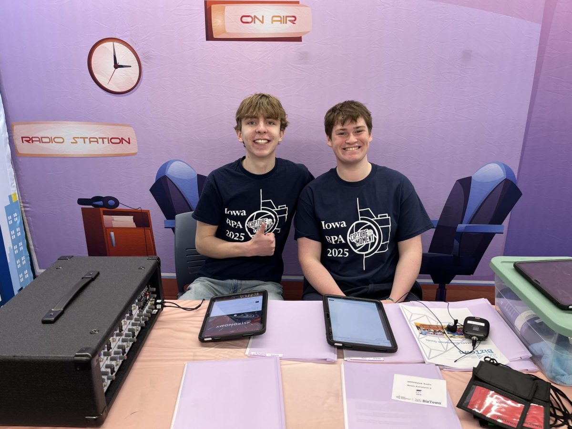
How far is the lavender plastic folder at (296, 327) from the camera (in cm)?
111.2
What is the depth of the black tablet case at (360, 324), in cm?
105.1
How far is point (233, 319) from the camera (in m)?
1.17
